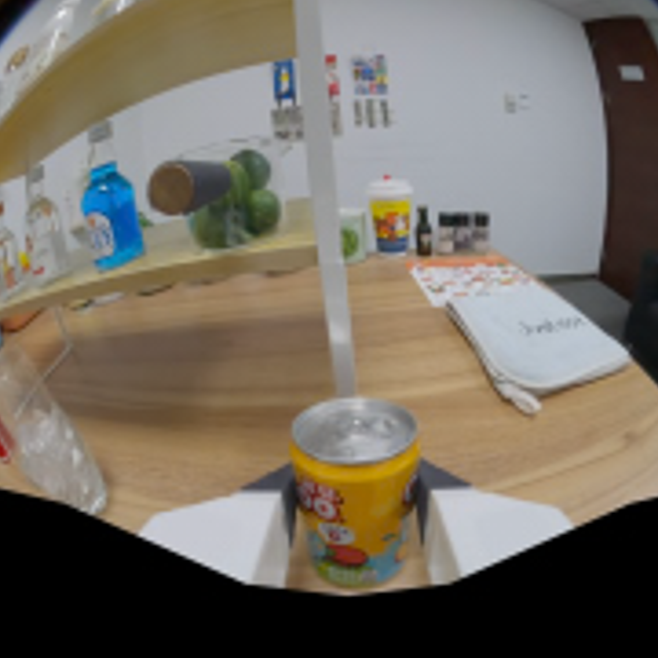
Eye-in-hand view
> does the camera sit more than 100 mm from pixel (184, 407)
Yes or no?
Yes.
> Is the paper cup near (392, 213) more remote from the camera than the folded white cloth bag near (531, 341)? Yes or no?
Yes.
> What's the distance from my viewpoint to the printed sheet near (469, 283)? Roughly is fine.
The distance between the camera and the printed sheet near (469, 283) comes out to 470 mm.
> What's the z-distance of the thin white post near (327, 173) from the camera? Roughly is fine.
In this image, the depth of the thin white post near (327, 173) is roughly 125 mm.
> In this picture, how far from the camera is the wooden table near (250, 363)? Roughly is fine.
From the look of it, the wooden table near (250, 363) is 347 mm from the camera.
> From this vantage point, how far off is the yellow drink can near (356, 491)? Roughly is fine.
Measured from the camera, the yellow drink can near (356, 491) is 98 mm away.
